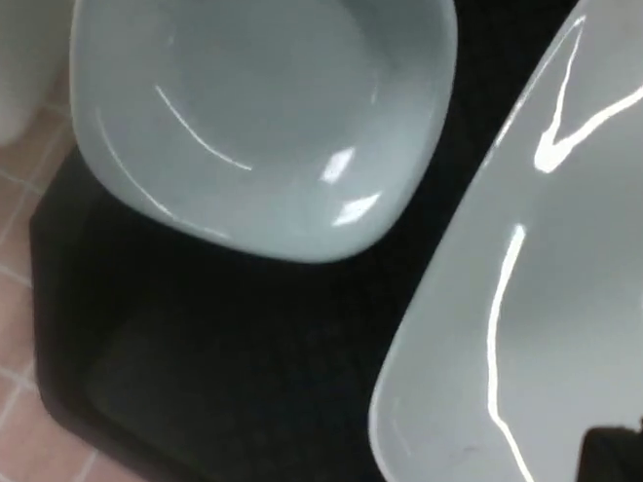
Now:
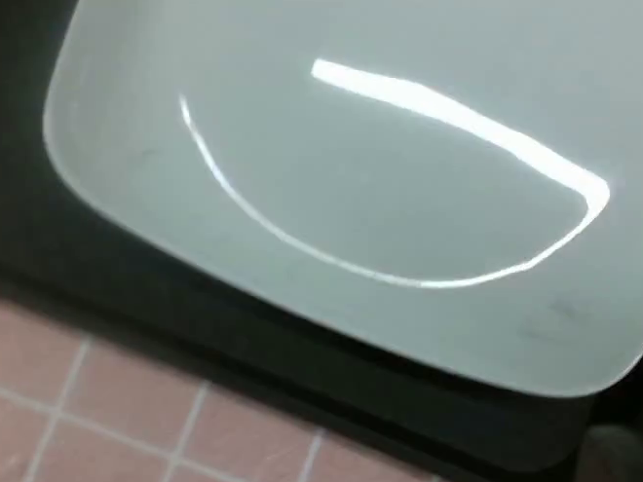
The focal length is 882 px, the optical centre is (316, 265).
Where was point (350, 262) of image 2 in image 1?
out of view
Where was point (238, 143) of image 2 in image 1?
[565, 447]
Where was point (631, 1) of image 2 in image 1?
out of view
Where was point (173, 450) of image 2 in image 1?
out of view
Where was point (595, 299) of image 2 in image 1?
out of view
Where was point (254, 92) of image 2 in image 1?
[586, 394]
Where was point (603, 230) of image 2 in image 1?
out of view
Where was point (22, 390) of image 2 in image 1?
out of view
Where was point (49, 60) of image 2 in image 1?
[379, 348]
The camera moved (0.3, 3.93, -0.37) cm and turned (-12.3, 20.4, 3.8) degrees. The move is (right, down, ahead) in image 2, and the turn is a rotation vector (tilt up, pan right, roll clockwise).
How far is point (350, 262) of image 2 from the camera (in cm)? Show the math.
Match in image 1: out of view, so can't triangulate
Estimated depth ≈ 34.0 cm
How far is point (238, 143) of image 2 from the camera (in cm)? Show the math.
Match in image 1: (565, 447)
Lens distortion: small
With the camera's turn undone = (565, 447) rotated by (12.3, -20.4, -3.8) degrees = (247, 245)
Shift in y = 245 - 143 = 102 px
Pixels from centre = 245 - 265 = -20 px
Depth = (focal length × move down - pixels from centre × move ahead) / shift = (882 × 3.93 - (-20) × (-0.37)) / 102 = (3466.26 - 7.4) / 102 = 3458.86 / 102 = 33.9 cm
